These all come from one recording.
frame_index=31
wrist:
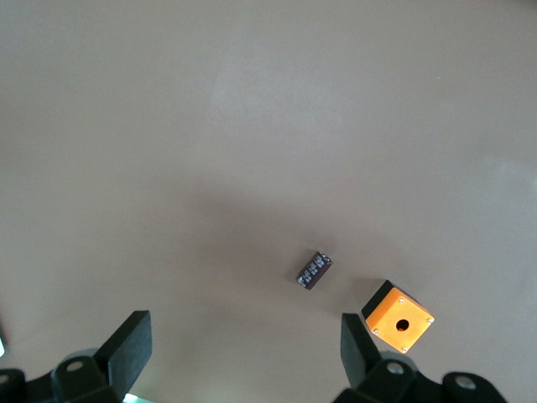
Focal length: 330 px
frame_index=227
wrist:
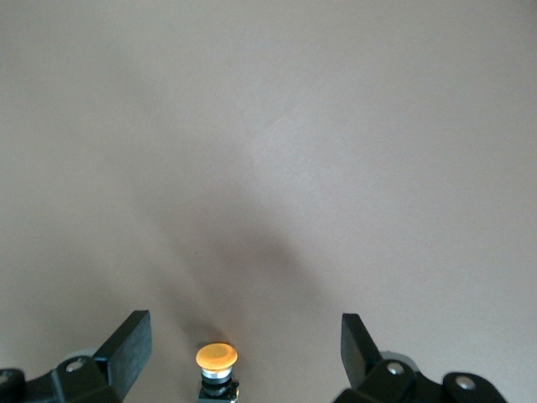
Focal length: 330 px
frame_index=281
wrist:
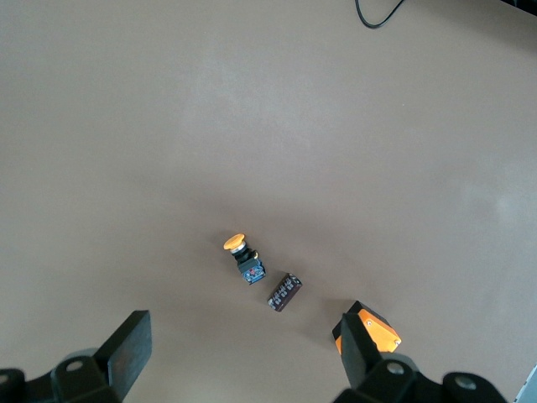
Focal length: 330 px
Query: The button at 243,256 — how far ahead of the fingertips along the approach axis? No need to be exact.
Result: approx. 14 in
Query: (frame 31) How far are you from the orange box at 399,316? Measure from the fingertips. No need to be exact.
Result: approx. 17 in
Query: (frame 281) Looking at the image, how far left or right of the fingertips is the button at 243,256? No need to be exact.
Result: left: 1 in
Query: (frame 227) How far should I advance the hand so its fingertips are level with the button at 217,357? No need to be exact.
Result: approx. 5 in
